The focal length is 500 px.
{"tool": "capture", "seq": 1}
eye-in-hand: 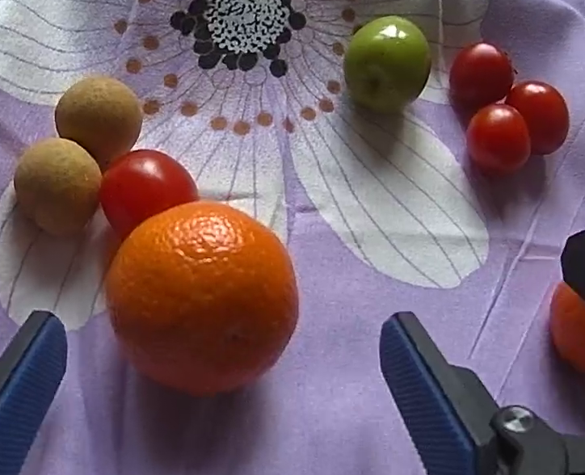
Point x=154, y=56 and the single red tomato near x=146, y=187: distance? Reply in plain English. My estimate is 6.7 centimeters.
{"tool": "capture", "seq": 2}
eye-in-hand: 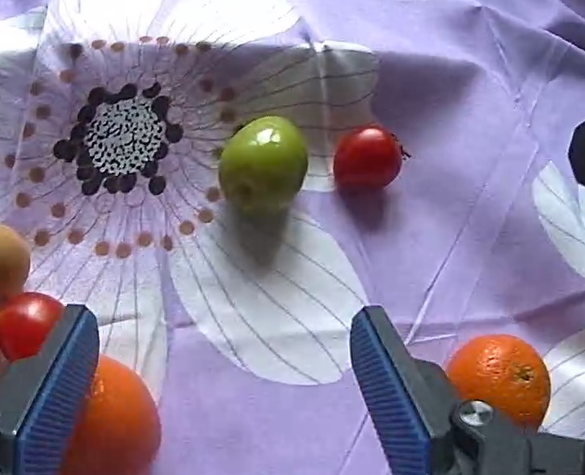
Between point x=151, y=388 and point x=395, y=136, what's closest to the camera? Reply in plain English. Point x=151, y=388 is closest.
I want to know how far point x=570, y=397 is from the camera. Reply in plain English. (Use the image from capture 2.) Its depth is about 17.2 centimeters.
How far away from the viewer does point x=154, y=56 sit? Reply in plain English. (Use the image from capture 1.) 16.4 centimeters or so.
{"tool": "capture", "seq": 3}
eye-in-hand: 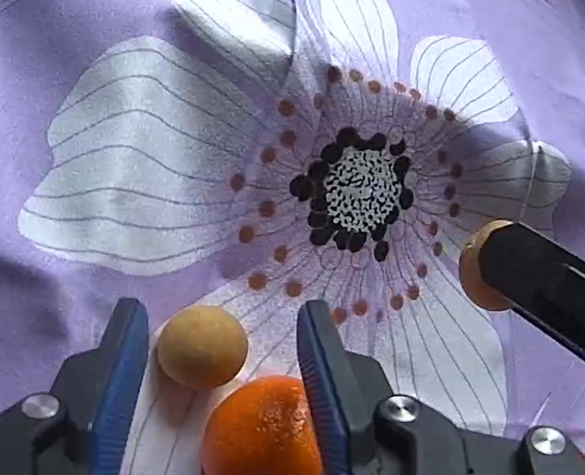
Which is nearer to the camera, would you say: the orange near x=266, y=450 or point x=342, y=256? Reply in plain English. The orange near x=266, y=450 is closer to the camera.
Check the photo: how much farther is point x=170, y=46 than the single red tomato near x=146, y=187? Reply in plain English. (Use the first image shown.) About 4.2 centimeters.
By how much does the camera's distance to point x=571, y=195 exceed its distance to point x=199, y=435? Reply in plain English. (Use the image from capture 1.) 7.4 centimeters farther.
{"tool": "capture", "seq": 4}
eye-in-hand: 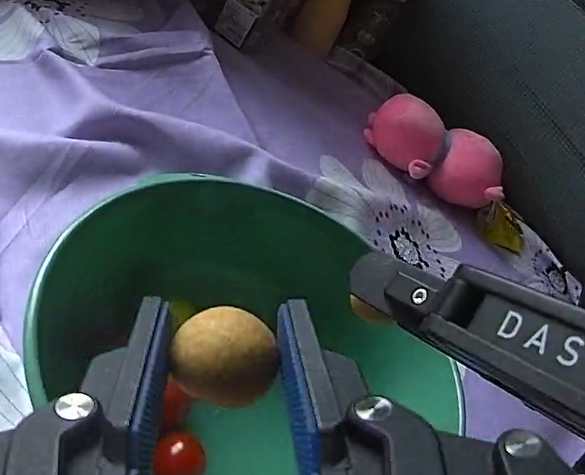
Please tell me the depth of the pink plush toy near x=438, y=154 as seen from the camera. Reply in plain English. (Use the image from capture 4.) Maybe 54.3 centimeters.
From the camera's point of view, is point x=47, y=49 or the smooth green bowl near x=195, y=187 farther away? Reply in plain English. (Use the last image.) It's point x=47, y=49.
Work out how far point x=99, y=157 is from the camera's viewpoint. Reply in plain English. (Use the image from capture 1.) I'd estimate 13.8 centimeters.
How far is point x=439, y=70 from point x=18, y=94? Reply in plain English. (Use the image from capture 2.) About 20.1 centimeters, straight-line.
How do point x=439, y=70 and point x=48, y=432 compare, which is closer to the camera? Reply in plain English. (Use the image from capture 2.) Point x=48, y=432, it seems.
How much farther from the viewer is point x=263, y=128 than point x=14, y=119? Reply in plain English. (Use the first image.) It's 3.9 centimeters deeper.
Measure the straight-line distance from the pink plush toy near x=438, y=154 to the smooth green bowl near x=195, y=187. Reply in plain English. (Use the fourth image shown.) Approximately 36.7 centimeters.
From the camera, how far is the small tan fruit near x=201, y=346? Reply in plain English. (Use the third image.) It's roughly 13.5 centimeters from the lens.
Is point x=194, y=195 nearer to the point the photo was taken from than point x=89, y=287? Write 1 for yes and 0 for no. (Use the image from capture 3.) 0
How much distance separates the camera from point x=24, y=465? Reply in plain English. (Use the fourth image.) Close to 6.1 centimeters.
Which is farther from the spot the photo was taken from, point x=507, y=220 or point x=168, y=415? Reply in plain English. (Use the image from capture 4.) Looks like point x=507, y=220.
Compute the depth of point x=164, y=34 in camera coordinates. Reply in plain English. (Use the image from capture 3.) The depth is 15.6 centimeters.
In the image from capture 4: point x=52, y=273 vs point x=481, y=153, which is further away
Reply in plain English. Looks like point x=481, y=153.
